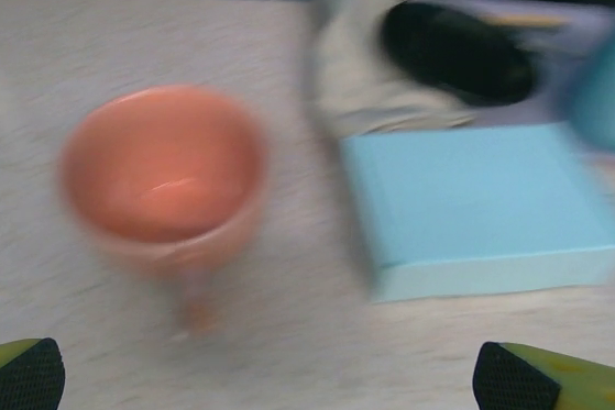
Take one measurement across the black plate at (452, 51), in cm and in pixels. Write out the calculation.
Actual size ≈ 14.2 cm
Edges: (383, 20), (533, 87)
Size in the image = √((533 − 383)² + (87 − 20)²) = 164 px
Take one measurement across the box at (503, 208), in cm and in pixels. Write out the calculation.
Actual size ≈ 15.1 cm
Edges: (360, 218), (607, 202)
Size in the image = √((607 − 360)² + (218 − 202)²) = 248 px
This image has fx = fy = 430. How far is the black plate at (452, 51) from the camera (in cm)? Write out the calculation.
Depth = focal length × actual size / size in the image = 430 × 14.2 / 164 = 37.2 cm
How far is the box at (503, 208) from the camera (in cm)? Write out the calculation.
Depth = focal length × actual size / size in the image = 430 × 15.1 / 248 = 26.2 cm
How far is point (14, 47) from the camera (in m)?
0.416
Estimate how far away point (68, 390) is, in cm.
23.2
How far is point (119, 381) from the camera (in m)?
0.235
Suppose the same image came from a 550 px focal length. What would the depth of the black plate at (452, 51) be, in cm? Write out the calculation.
Depth = focal length × actual size / size in the image = 550 × 14.2 / 164 = 47.6 cm
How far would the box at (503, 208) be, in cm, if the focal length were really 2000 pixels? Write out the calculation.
Depth = focal length × actual size / size in the image = 2000 × 15.1 / 248 = 121.8 cm
